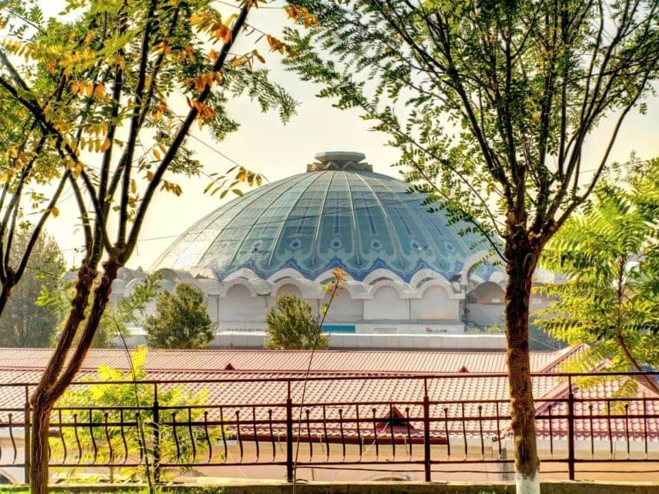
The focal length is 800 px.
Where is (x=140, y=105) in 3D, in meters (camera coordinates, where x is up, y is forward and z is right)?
(0.66, 3.74, -0.89)

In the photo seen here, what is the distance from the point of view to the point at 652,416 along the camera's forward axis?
6470mm

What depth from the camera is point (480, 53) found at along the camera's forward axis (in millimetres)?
4649

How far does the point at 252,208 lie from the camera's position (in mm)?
59345

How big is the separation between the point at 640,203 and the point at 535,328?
4230 centimetres

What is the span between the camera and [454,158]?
5207 millimetres

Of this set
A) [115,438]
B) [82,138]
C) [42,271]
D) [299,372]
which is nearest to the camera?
[82,138]

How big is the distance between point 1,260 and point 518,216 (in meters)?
3.45

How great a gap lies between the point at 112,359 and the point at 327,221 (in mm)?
34158

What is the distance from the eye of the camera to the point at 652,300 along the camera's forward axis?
792cm

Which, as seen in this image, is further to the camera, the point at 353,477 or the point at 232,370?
the point at 232,370

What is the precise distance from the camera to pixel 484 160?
5.10 metres

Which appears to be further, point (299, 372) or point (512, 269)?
point (299, 372)

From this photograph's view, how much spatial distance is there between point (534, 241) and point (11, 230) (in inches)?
142

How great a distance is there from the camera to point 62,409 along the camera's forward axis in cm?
671

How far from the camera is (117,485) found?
6.60m

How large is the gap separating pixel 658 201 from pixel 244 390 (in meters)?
11.2

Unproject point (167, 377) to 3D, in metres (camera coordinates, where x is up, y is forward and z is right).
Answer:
(-3.10, 18.98, -3.85)

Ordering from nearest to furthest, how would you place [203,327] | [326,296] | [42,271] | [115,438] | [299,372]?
1. [42,271]
2. [115,438]
3. [299,372]
4. [203,327]
5. [326,296]

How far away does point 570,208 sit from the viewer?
15.8ft

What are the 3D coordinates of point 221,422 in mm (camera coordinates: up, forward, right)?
(-1413, 6431, -871)

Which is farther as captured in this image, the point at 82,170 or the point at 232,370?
the point at 232,370

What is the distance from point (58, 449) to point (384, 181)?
51905mm
